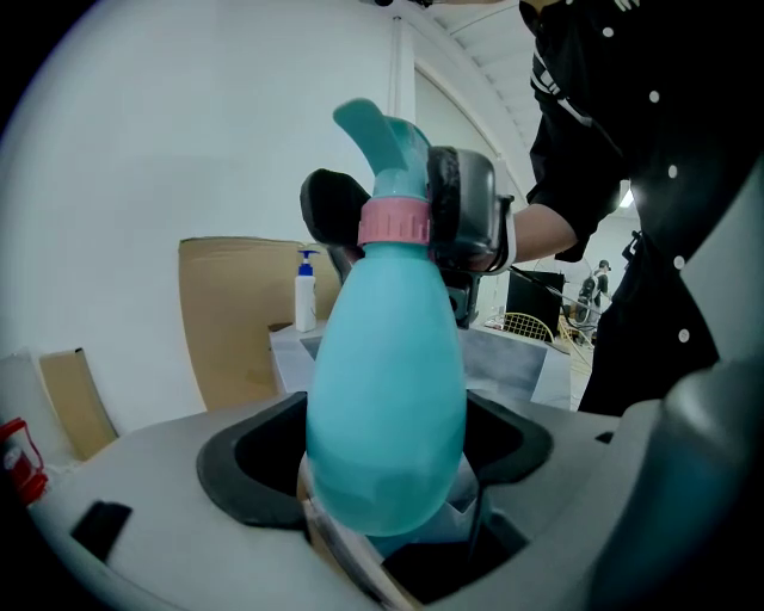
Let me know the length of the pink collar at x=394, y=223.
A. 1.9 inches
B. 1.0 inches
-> B
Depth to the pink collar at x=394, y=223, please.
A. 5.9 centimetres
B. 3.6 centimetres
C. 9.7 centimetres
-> A
